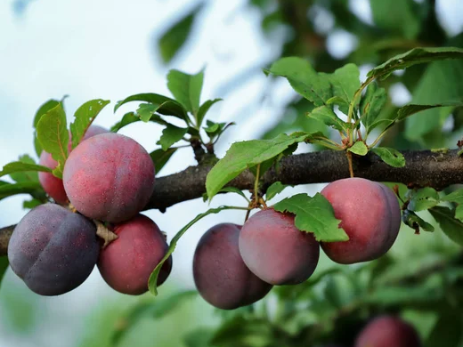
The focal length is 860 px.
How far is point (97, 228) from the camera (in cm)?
46.2
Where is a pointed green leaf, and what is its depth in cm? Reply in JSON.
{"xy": [247, 158], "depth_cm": 40.3}
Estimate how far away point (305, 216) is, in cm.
40.5
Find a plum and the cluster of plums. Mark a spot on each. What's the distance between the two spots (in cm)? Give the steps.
Plum: pixel (53, 249), depth ≈ 43.9 cm
Cluster of plums: pixel (290, 247), depth ≈ 41.7 cm
Gap in the image plane ≈ 11.9 cm
Depth gap = 43.9 - 41.7 = 2.2 cm
Total distance = sqrt(gap in the image plane^2 + depth gap^2) = sqrt(11.9^2 + 2.2^2) = 12.1 cm
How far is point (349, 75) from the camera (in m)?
0.48
